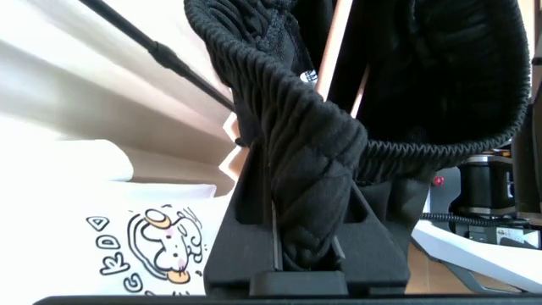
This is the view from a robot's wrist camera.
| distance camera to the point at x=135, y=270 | 16 inches |
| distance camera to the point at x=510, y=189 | 32 inches |
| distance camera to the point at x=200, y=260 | 22 inches |
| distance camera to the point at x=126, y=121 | 27 inches |
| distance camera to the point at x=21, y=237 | 13 inches |
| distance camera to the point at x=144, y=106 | 28 inches |
